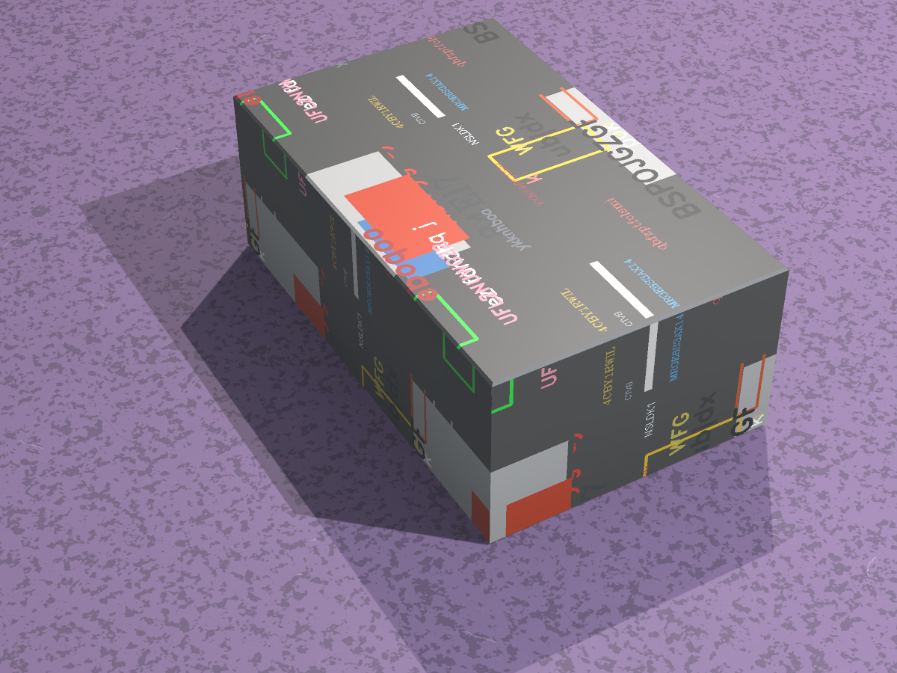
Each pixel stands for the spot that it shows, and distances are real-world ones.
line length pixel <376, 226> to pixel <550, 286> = 2 inches
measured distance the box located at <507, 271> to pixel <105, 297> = 6 inches
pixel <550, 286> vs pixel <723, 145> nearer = pixel <550, 286>
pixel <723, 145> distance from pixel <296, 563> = 10 inches
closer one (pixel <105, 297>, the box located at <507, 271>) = the box located at <507, 271>
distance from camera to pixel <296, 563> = 20 inches
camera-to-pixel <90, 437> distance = 21 inches
